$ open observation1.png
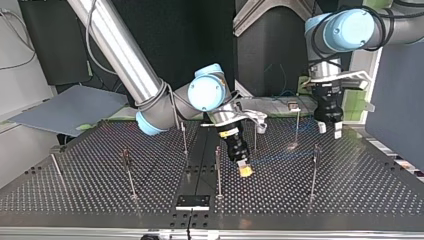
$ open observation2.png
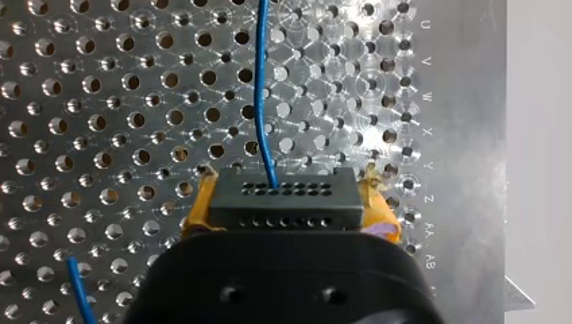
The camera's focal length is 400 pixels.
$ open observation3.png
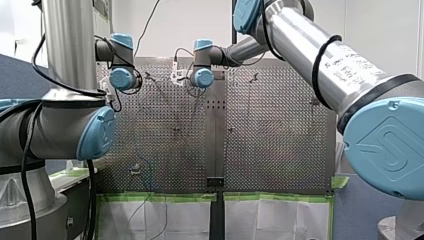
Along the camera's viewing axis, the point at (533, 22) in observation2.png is 9.6 inches out.
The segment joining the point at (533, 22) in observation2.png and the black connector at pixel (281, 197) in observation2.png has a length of 8.7 inches.
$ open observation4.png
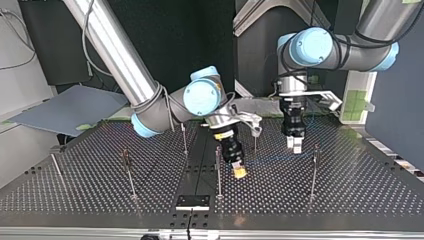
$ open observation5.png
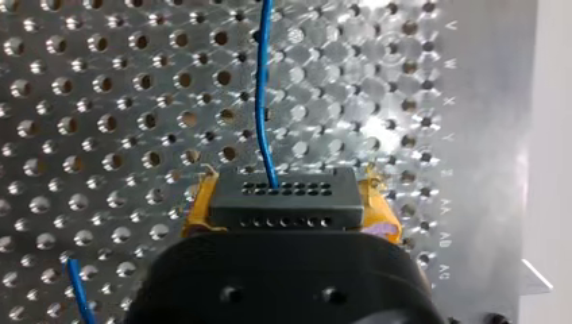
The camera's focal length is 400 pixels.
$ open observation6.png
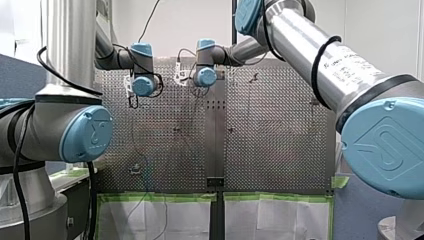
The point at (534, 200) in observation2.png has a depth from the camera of 10.4 inches.
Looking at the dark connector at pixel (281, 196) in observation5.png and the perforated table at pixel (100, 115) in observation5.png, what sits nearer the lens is the dark connector.
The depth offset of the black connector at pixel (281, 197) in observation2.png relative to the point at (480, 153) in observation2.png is -5.2 inches.
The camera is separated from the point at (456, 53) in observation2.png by 9.2 inches.
